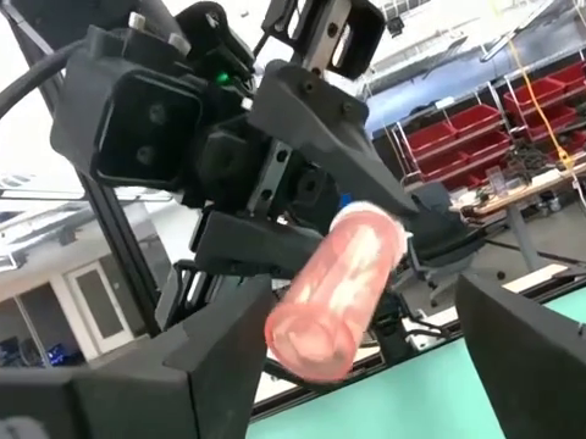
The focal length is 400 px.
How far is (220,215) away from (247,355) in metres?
0.09

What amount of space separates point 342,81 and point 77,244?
503.9 centimetres

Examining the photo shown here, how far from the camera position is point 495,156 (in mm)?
4007

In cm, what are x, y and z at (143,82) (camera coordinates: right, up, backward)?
(-5.7, 5.2, -15.5)

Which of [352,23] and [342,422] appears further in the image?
[342,422]

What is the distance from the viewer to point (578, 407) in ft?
0.19

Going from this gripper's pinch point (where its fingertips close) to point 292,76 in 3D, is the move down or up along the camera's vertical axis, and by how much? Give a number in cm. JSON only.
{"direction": "up", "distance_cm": 7.5}

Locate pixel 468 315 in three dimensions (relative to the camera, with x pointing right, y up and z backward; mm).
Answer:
(44, -24, -95)

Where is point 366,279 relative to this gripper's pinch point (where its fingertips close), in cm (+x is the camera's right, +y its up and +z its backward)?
(0.0, 0.3, 0.3)

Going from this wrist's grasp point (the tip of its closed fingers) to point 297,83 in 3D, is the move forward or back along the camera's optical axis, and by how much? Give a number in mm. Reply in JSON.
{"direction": "forward", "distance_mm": 50}

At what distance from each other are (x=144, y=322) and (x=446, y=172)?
3986 mm

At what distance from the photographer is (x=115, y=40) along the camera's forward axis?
6.05 inches

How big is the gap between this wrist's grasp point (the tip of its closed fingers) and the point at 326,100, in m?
0.09

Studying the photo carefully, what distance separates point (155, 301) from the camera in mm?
697

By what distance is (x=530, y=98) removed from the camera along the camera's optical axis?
4058mm

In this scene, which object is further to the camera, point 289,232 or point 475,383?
point 475,383

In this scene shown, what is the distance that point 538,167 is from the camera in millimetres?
2436

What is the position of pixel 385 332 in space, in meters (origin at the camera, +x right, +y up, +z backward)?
(0.162, -0.198, -0.678)

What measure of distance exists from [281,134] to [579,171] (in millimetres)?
2565

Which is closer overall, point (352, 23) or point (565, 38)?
point (352, 23)

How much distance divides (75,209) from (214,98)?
5025 millimetres

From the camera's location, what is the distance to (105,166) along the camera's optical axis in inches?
6.26

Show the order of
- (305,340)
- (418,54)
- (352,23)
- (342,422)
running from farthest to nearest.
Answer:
1. (418,54)
2. (342,422)
3. (352,23)
4. (305,340)

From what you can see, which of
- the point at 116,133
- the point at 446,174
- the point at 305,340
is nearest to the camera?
the point at 305,340

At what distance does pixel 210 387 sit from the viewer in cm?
6.6

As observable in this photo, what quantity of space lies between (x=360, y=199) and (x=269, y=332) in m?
0.06

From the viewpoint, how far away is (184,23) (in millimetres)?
242
